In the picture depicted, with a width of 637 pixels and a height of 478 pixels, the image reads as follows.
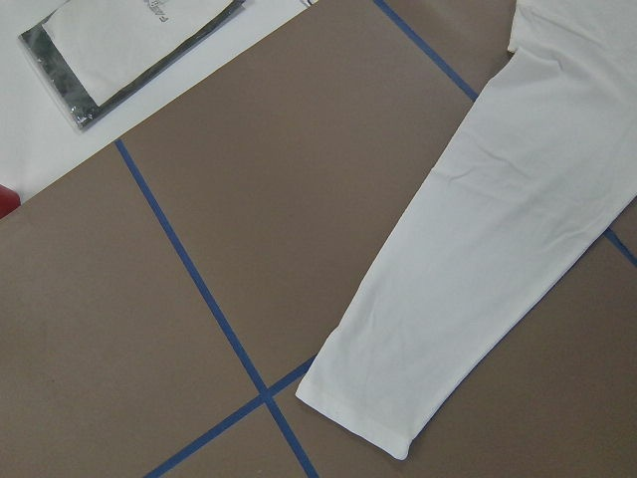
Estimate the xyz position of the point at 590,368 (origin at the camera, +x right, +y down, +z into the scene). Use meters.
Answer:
(0.269, 0.126, 0.458)

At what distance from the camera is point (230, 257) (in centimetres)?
55.6

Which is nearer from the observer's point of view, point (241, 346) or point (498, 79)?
point (241, 346)

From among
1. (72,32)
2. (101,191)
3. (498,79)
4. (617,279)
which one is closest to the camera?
(617,279)

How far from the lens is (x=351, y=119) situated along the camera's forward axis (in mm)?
582

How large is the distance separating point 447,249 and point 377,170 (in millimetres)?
125

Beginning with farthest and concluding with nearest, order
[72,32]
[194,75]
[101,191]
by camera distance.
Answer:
[72,32], [194,75], [101,191]

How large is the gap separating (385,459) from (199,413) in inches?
8.08

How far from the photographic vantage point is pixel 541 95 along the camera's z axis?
54.7 cm

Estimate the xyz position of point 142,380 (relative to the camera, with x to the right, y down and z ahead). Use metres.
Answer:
(-0.202, 0.159, 0.530)

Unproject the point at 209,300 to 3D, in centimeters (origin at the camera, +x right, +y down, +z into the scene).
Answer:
(-12.9, 6.9, 54.4)

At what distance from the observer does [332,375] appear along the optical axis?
0.496 meters

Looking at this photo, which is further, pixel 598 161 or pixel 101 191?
pixel 101 191

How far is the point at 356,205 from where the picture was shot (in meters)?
0.548

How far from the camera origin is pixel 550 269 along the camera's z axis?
49.0 cm

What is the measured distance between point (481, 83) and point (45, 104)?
72.2 centimetres

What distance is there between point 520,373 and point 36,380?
1.799ft

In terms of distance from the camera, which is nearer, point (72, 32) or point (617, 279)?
point (617, 279)

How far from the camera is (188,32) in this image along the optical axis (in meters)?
0.798

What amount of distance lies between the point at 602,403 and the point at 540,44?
416 mm

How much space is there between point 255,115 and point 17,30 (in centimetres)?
60.3

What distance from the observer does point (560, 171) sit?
1.698ft

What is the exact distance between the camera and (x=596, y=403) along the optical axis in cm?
44.8
